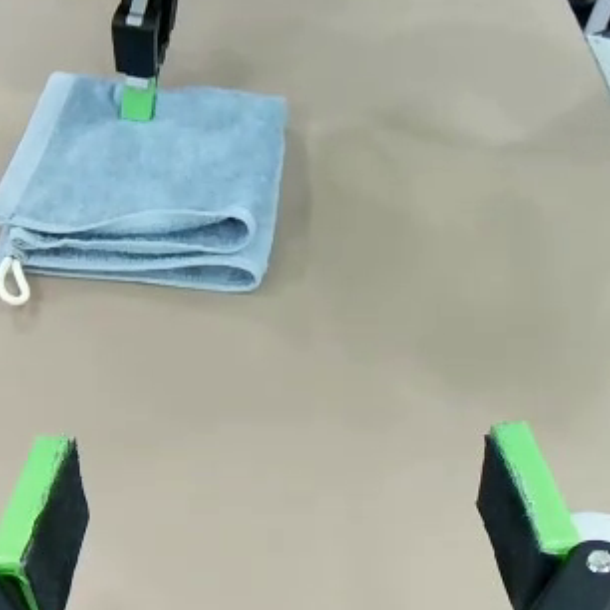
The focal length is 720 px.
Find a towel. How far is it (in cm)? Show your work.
Position in the image: (166, 198)
Opposite edges: (1, 182), (275, 209)
Apparent span = sqrt((275 - 1)**2 + (209 - 182)**2) = 275 px
Actual span ~ 18.3 cm
Distance from the camera = focal length * actual span / apparent span = 720 * 18.3 / 275 = 47.9 cm
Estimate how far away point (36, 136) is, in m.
0.486
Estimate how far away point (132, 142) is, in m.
0.494
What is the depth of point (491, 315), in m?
0.444
